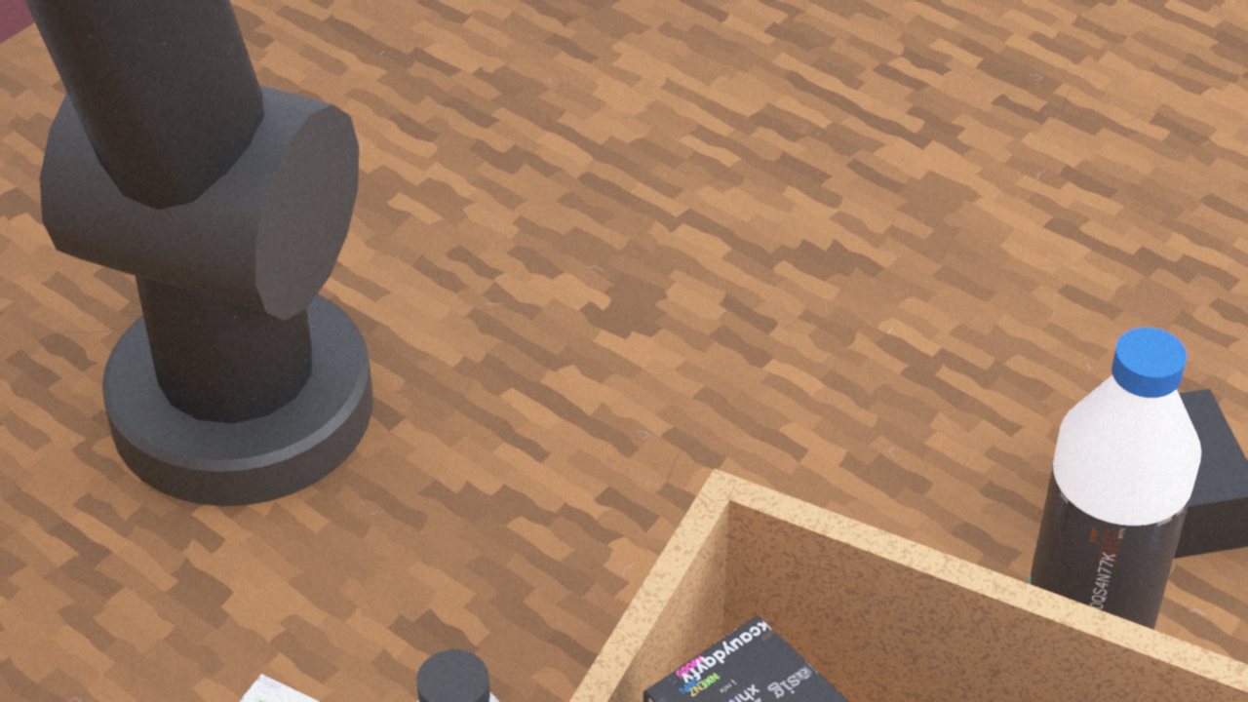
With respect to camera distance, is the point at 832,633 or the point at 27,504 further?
the point at 27,504

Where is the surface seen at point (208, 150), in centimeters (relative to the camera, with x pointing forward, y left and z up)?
(102.9, 18.6, 9.0)

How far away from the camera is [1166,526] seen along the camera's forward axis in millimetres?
1026

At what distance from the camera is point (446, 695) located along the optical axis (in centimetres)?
94.4

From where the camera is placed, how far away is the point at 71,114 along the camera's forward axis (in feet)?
3.513

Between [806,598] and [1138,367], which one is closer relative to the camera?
[1138,367]

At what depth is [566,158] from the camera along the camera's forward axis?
1.366 m

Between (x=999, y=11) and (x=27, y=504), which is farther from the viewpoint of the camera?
(x=999, y=11)

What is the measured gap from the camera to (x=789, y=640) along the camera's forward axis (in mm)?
1070

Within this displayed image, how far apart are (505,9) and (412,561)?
452 millimetres

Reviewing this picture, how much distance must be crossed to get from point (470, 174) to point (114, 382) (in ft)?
0.882

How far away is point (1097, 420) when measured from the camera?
1005 mm

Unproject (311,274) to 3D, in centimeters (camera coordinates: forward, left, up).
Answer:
(111.4, 15.1, 3.7)

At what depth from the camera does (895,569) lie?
1.001 metres

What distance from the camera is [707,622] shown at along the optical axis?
105.7cm

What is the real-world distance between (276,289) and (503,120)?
34.1cm

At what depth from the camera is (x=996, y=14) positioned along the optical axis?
1463mm

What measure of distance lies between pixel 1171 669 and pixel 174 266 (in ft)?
1.591

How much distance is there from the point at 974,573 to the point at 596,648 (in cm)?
21.0

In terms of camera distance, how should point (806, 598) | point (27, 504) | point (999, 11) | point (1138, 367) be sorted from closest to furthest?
1. point (1138, 367)
2. point (806, 598)
3. point (27, 504)
4. point (999, 11)

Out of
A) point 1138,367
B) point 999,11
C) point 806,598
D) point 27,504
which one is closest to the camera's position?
point 1138,367

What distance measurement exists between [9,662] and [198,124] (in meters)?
0.289

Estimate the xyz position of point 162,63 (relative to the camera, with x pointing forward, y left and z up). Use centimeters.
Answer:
(97.4, 19.6, 12.2)
